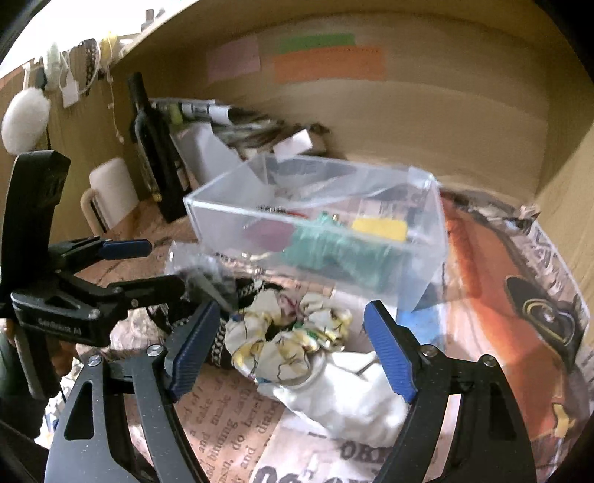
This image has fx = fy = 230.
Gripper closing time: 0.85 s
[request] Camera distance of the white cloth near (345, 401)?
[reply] Approximately 9.5 cm.
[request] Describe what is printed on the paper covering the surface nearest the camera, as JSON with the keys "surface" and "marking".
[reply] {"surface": "newspaper", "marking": "printed text"}
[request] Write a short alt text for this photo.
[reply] Robot gripper over a cluttered, paper-covered work surface
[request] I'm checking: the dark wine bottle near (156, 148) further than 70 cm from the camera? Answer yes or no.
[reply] No.
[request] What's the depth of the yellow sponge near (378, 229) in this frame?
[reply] Approximately 23.4 cm.
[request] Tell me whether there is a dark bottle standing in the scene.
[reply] Yes, there is.
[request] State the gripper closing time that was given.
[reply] The gripper closing time is 0.85 s.
